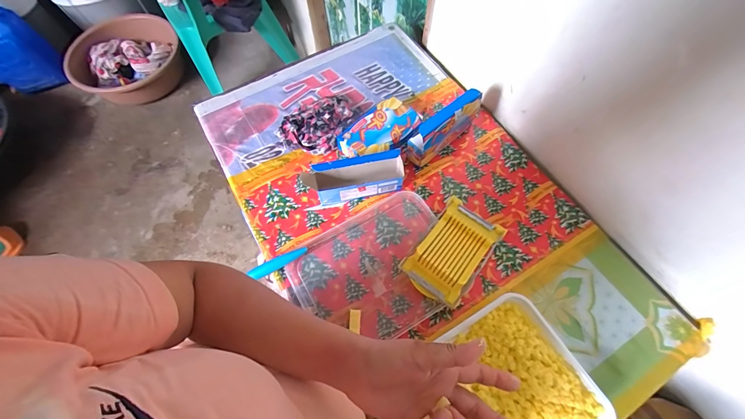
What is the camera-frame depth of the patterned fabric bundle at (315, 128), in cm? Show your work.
Edges: (339, 94), (297, 148)
Actual span across the view ≈ 16.0 cm
Span in pixels = √((339 - 297)² + (148 - 94)²) = 68 px
Focal length ≈ 320 px
Distance = focal length × actual span / span in pixels = 320 × 16.0 / 68 = 75.3 cm
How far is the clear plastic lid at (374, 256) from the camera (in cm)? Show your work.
Edges: (295, 297), (436, 220)
Actual span across the view ≈ 31.0 cm
Span in pixels = √((436 - 295)² + (297 - 220)²) = 161 px
Distance = focal length × actual span / span in pixels = 320 × 31.0 / 161 = 61.6 cm
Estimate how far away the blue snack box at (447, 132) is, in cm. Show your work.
Edges: (407, 158), (482, 94)
Actual span across the view ≈ 21.4 cm
Span in pixels = √((482 - 407)² + (158 - 94)²) = 99 px
Distance = focal length × actual span / span in pixels = 320 × 21.4 / 99 = 69.2 cm
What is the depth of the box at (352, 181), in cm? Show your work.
Edges: (303, 184), (403, 165)
Actual span across the view ≈ 20.6 cm
Span in pixels = √((403 - 303)² + (184 - 165)²) = 102 px
Distance = focal length × actual span / span in pixels = 320 × 20.6 / 102 = 64.6 cm
